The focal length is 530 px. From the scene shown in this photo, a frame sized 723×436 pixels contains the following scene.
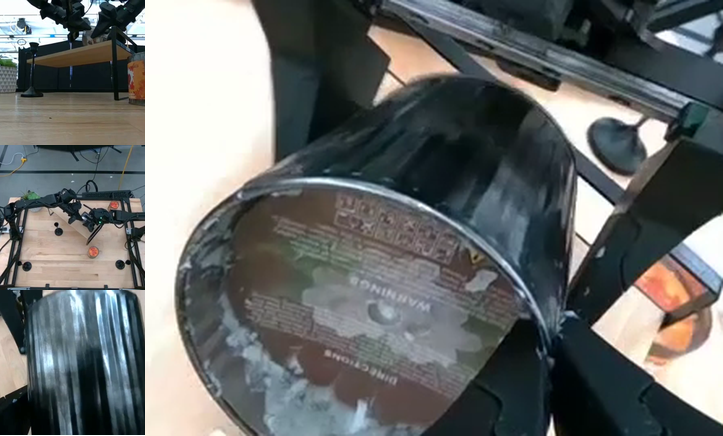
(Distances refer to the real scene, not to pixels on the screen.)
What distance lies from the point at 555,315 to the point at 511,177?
3.4cm

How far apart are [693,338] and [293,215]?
278mm

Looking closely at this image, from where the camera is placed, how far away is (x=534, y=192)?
0.393 ft

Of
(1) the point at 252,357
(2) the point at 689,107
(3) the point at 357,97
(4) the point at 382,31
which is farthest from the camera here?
(4) the point at 382,31

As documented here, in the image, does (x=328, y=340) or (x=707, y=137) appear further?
(x=328, y=340)

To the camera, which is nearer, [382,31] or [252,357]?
[252,357]

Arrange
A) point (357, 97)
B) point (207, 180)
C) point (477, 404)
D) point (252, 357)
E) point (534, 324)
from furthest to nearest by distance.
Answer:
point (207, 180) > point (357, 97) > point (252, 357) > point (534, 324) > point (477, 404)

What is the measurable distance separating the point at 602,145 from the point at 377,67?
1.240 ft

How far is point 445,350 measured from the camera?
0.13 meters

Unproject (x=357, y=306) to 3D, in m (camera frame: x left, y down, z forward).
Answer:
(0.019, 0.022, 0.133)

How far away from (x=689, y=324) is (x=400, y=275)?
258 millimetres

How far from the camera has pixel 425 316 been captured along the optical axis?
0.426 feet

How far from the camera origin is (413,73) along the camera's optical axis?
0.46 m

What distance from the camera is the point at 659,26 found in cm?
49.5

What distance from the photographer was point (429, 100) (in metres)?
0.14

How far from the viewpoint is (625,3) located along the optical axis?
4.92 inches

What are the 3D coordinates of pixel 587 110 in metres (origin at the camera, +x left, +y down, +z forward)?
(-0.159, -0.111, 0.531)

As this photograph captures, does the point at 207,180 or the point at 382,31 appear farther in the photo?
the point at 382,31

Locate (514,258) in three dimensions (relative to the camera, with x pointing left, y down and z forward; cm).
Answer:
(-1.5, 0.7, 9.7)

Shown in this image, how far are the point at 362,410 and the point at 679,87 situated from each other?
0.12 m

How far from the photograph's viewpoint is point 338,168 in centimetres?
10.5

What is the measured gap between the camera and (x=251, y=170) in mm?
359

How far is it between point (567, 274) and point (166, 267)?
0.26 metres
